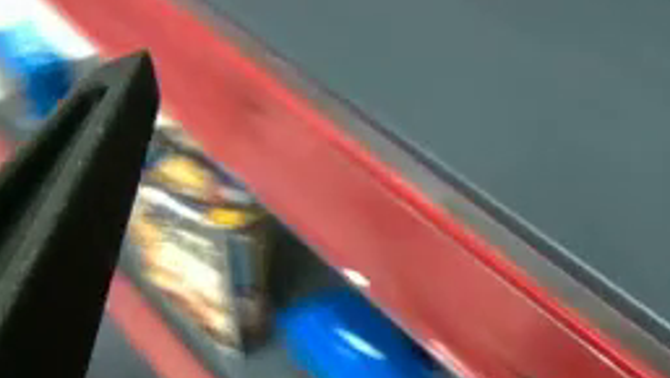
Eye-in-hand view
Give the depth of the spot at 574,186 relative to the camera.

10.4 inches

Work out how much farther the spot at 256,238 lies from the camera than the spot at 647,61 does.

13.5 inches

For my depth test, please say which of the spot at 447,295 and the spot at 173,50 is the farther object.

the spot at 173,50

How far is the spot at 202,374 from me, looking through this camera?

27.7 inches

